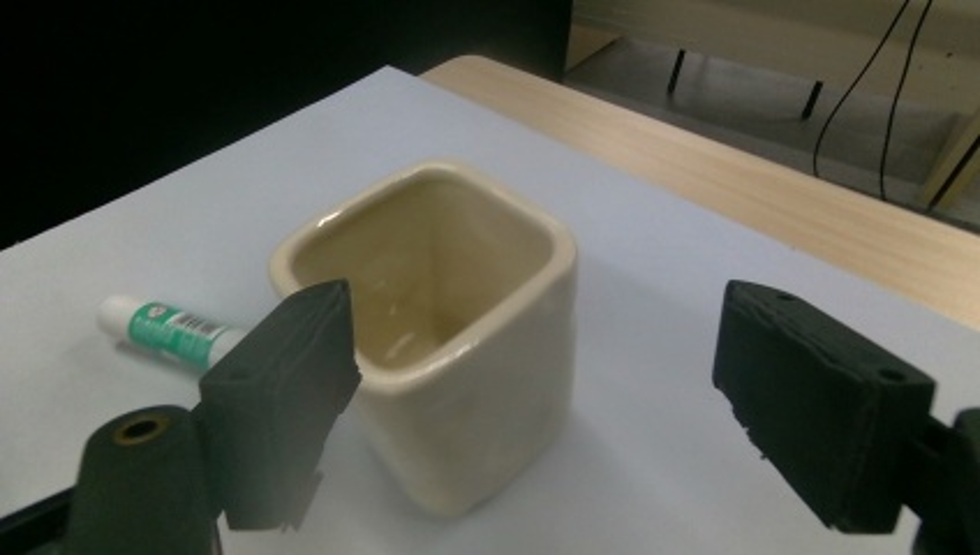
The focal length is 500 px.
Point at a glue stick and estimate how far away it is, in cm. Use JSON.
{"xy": [151, 324], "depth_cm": 25.8}
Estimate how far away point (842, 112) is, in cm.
148.4
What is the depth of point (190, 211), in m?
0.363
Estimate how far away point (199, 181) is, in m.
0.389
